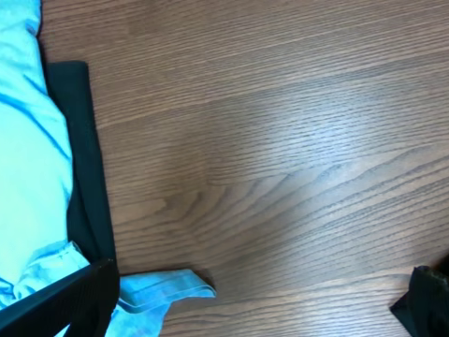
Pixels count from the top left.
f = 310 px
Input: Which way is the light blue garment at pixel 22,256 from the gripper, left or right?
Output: Left, no doubt.
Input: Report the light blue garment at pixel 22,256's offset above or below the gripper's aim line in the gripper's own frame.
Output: Go 0.137 metres down.
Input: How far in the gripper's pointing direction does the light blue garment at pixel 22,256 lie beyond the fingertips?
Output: 0.158 metres.
